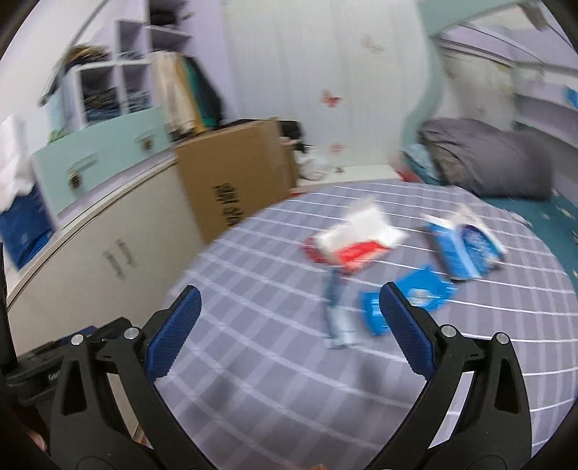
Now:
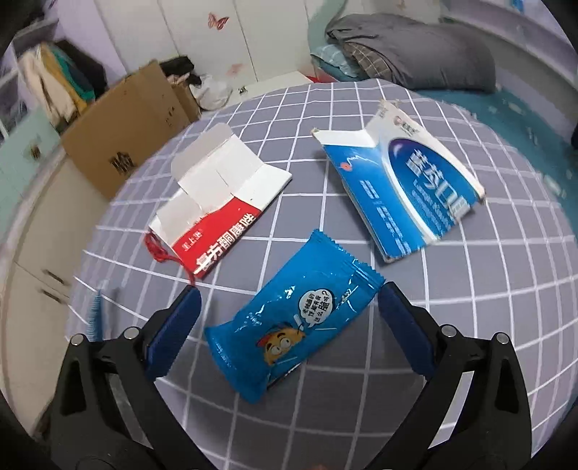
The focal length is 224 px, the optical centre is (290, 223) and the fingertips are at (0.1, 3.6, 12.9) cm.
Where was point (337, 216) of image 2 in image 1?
[430, 260]
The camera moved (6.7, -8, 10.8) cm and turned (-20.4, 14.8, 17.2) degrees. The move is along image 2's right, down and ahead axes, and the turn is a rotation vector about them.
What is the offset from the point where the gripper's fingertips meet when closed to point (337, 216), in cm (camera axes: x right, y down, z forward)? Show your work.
In image 1: (430, 260)
Lens distortion: large, but it mostly cancels out here
With the camera's turn undone = (430, 260) rotated by (20.4, -14.8, -17.2) degrees = (356, 149)
Shift in y = 149 − 216 = -67 px
Pixels from centre = 149 − 223 = -74 px
Depth = (focal length × move down − pixels from centre × move ahead) / shift = (224 × (-8) − (-74) × 10.8) / (-67) = (-1792 − (-799.2)) / (-67) = -992.8 / (-67) = 14.8 cm
Right of the camera = (x − centre x) × depth / focal length = (337 − 290) × 14.8 / 224 = 3.1 cm
Down from the camera = (y − centre y) × depth / focal length = (216 − 223) × 14.8 / 224 = -0.5 cm
From the fingertips = (right, down, depth) − fingertips = (3.1, -0.5, 14.8) − (0.1, 3.6, 12.9) = (3.0, -4.1, 1.9) cm
Between the fingers? no
